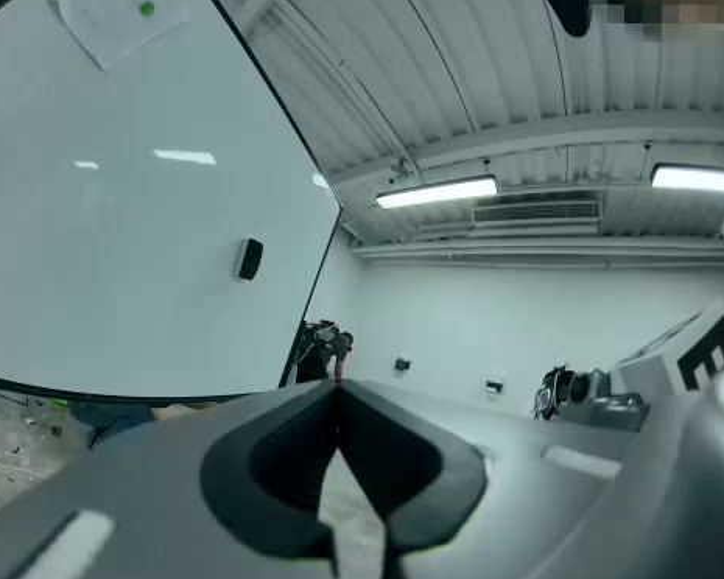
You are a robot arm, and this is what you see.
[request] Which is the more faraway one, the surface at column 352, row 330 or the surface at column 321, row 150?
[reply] the surface at column 352, row 330
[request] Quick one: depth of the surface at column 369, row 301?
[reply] approx. 3.15 meters
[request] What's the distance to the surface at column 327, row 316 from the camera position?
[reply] approx. 2.84 meters
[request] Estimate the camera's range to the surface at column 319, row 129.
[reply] approx. 1.71 meters
